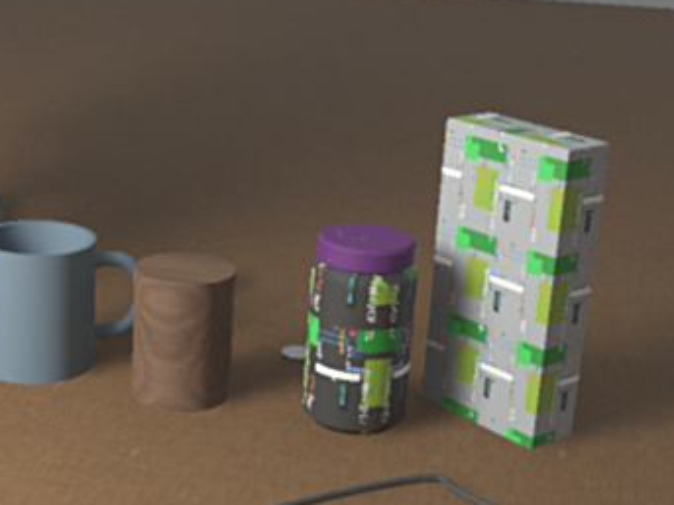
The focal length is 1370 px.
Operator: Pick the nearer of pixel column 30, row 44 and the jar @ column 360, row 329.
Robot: the jar @ column 360, row 329
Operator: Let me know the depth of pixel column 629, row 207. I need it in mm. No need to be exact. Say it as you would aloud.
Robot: one thousand three hundred eighty-nine millimetres
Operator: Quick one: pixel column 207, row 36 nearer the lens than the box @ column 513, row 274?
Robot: no
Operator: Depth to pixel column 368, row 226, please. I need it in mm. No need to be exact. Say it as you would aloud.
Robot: eight hundred forty-two millimetres
